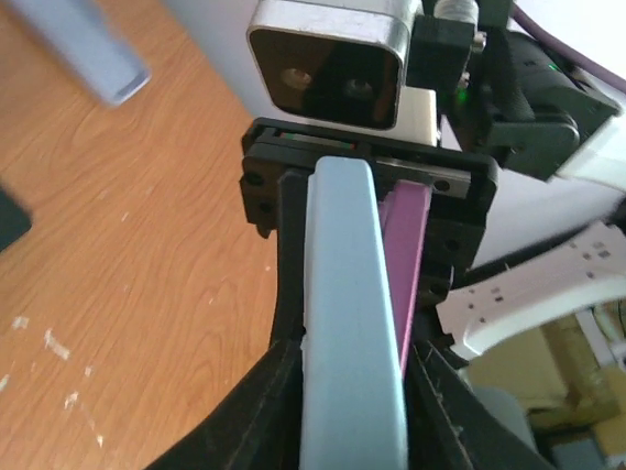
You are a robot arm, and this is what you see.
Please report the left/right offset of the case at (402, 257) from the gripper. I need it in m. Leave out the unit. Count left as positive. -0.016
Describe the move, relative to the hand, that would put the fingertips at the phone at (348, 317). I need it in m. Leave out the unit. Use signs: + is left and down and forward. [0.001, -0.025, -0.014]
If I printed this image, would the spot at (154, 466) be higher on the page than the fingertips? no
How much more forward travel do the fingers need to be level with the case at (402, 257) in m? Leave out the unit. 0.045
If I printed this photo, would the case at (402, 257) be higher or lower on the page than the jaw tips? higher
